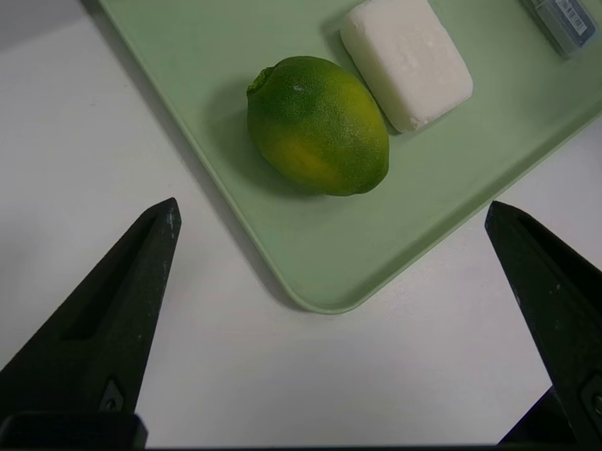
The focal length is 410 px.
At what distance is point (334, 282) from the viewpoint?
0.255 m

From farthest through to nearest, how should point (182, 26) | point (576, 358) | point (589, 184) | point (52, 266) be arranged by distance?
point (589, 184) > point (182, 26) > point (52, 266) > point (576, 358)

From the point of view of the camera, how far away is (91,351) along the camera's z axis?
0.235 feet

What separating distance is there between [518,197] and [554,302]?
24.3 centimetres

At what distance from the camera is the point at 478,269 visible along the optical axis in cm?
28.9

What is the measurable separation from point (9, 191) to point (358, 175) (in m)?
0.182

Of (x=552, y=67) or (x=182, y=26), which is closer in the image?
(x=182, y=26)

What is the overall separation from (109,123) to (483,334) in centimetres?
27.4

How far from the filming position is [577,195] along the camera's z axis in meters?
0.323

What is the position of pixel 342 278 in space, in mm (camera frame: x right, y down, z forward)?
(26, 33, 257)

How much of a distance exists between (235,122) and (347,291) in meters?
0.124

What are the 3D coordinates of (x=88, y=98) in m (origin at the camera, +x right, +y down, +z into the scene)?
(-0.119, -0.071, 0.231)

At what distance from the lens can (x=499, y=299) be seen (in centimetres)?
29.1

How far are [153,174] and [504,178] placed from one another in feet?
0.791

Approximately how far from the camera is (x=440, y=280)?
0.917 feet

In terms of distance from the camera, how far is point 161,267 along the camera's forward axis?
0.358 feet

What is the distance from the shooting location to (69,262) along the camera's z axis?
0.218m

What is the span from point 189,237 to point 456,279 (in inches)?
7.05

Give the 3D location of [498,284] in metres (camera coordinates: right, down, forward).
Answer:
(0.141, 0.042, 0.292)

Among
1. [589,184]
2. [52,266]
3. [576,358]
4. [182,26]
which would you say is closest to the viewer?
[576,358]

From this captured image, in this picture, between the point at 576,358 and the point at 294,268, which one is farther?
the point at 294,268

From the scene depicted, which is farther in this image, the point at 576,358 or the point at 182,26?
the point at 182,26

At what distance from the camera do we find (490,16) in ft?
1.039
